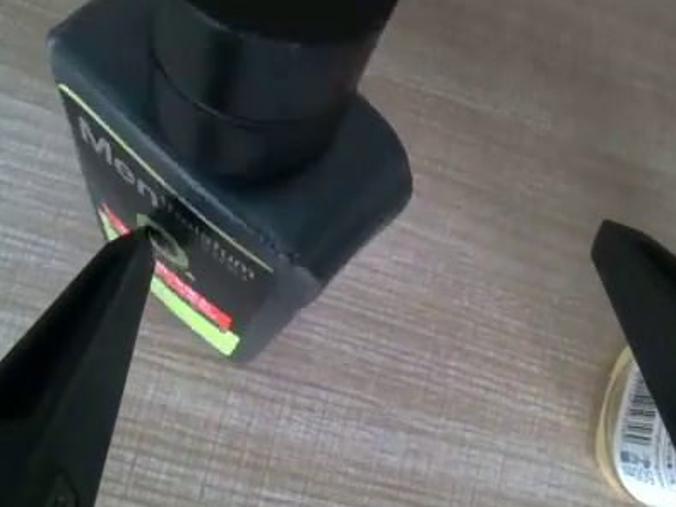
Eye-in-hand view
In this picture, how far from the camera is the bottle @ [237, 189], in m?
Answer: I'd say 0.085 m.
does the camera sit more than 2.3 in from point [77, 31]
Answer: yes
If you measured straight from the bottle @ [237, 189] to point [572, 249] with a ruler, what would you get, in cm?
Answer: 16.1 cm
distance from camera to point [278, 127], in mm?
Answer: 70 mm from the camera.
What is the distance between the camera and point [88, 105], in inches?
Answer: Roughly 3.5 in from the viewpoint.
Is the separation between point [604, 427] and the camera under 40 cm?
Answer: yes
